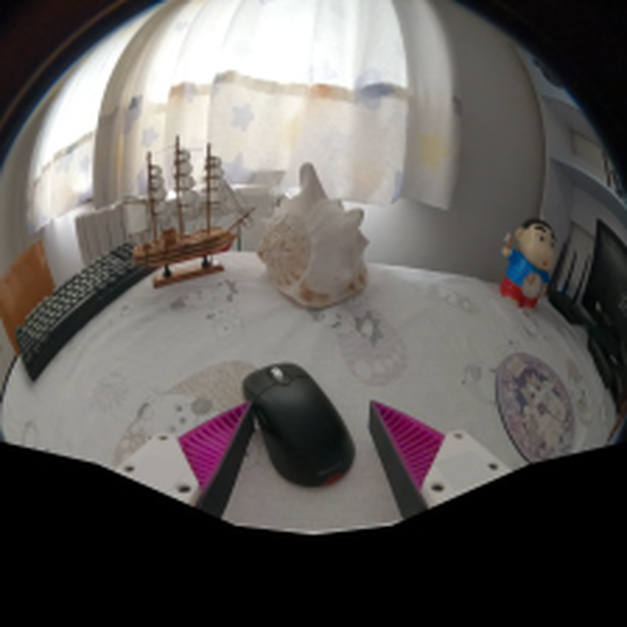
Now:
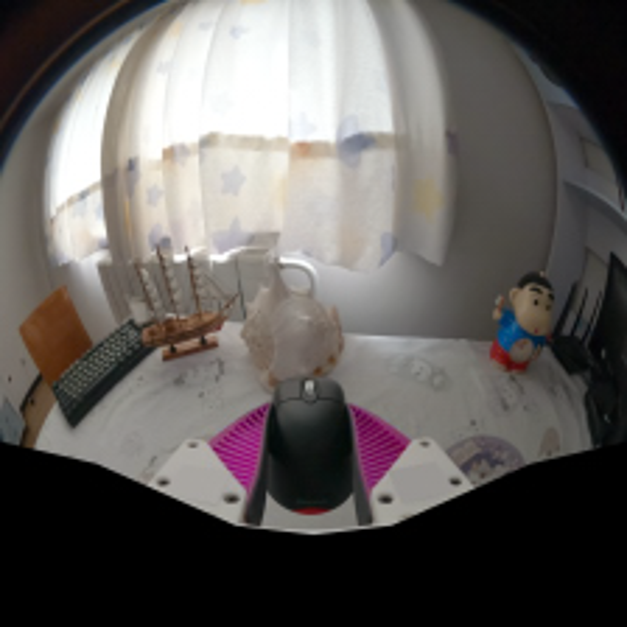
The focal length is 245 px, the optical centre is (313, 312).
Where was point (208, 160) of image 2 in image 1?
[222, 94]
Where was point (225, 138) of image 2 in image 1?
[240, 77]
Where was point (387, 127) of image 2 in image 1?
[403, 83]
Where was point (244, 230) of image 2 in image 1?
[247, 168]
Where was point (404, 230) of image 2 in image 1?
[410, 177]
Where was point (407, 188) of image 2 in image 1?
[414, 140]
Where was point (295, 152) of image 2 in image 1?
[314, 92]
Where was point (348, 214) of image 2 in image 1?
[364, 149]
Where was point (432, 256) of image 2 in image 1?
[438, 201]
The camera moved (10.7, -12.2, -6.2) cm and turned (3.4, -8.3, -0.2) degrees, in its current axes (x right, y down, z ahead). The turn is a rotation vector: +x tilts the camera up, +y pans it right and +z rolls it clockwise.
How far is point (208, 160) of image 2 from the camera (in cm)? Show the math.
Same point in image 1: (222, 94)
Lens distortion: too large to triangulate
Depth ≈ 50.2 cm
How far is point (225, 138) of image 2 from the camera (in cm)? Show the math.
Same point in image 1: (240, 77)
Lens distortion: too large to triangulate
Depth ≈ 49.0 cm
